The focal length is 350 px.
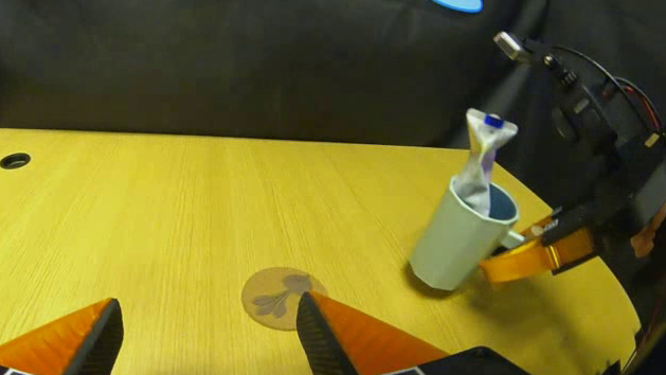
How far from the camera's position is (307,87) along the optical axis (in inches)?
22.65

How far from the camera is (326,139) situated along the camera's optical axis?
0.661 m

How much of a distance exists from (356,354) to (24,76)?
1.972ft

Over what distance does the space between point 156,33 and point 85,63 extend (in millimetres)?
128

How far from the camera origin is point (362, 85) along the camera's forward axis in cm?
61.6

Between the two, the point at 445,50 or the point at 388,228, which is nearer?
the point at 388,228

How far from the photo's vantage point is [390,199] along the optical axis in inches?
21.15

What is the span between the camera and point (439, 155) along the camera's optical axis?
76.7cm

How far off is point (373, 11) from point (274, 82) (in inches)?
9.38

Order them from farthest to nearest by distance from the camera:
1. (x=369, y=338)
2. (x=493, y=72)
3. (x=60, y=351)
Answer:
(x=493, y=72)
(x=369, y=338)
(x=60, y=351)

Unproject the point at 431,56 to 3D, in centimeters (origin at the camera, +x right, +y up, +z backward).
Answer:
(22.5, 29.0, -64.1)

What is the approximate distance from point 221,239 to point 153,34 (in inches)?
14.24

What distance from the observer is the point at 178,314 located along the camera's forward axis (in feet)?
0.837

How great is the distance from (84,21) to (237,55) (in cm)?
25.5

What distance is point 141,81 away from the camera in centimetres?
44.5

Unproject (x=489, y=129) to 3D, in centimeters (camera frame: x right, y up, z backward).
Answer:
(14.3, 5.1, -27.5)

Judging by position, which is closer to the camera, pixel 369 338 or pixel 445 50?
pixel 369 338

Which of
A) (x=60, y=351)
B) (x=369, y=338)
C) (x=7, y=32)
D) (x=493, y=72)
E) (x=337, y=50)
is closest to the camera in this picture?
(x=60, y=351)

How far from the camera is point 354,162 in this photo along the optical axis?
0.623 m

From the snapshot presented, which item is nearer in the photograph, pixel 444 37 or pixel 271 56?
pixel 271 56

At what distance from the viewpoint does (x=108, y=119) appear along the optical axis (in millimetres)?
459

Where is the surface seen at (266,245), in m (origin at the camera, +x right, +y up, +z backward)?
(-0.072, -0.074, -0.372)

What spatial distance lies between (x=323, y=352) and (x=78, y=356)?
0.086m
